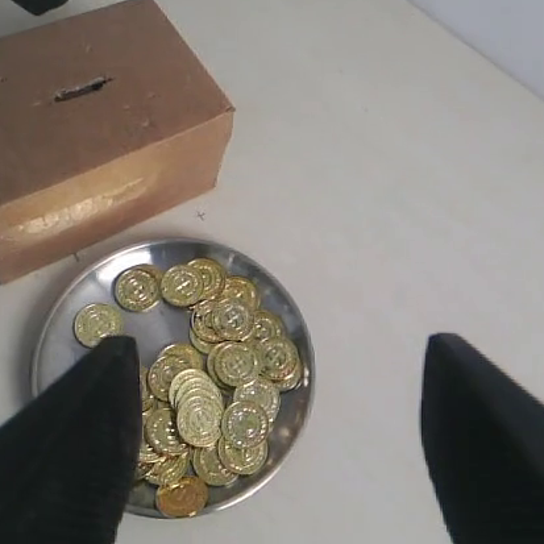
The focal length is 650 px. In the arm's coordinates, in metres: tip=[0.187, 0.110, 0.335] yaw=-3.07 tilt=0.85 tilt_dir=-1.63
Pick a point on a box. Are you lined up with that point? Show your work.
Box: pixel (67, 149)
Spot straight below the gripper: (184, 501)
Offset right in the image ≈ -0.098 m
Offset up in the image ≈ 0.210 m
Image right, in the arm's axes = (cos(yaw), sin(yaw)) = (cos(-3.07), sin(-3.07)) = (-0.997, -0.072)
Image up, in the arm's axes = (-sin(yaw), cos(yaw)) = (0.072, -0.997)
Move = offset right × image right + offset up × image up = -0.098 × (-0.997, -0.072) + 0.210 × (0.072, -0.997) = (0.113, -0.202) m
Target = tip + move = (0.187, 0.110) + (0.113, -0.202) = (0.300, -0.092) m
Distance to move = √(0.113² + (-0.202)²) = 0.231 m
Lined up (within 0.02 m)? 0.231 ≥ 0.02, so no
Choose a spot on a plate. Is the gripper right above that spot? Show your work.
Plate: pixel (57, 344)
Spot straight below the gripper: (184, 501)
Offset right in the image ≈ -0.098 m
Offset up in the image ≈ 0.101 m
Image right, in the arm's axes = (cos(yaw), sin(yaw)) = (cos(-3.07), sin(-3.07)) = (-0.997, -0.072)
Image up, in the arm's axes = (-sin(yaw), cos(yaw)) = (0.072, -0.997)
Move = offset right × image right + offset up × image up = -0.098 × (-0.997, -0.072) + 0.101 × (0.072, -0.997) = (0.105, -0.094) m
Target = tip + move = (0.187, 0.110) + (0.105, -0.094) = (0.292, 0.016) m
Distance to move = √(0.105² + (-0.094)²) = 0.141 m
Lined up (within 0.02 m)? 0.141 ≥ 0.02, so no
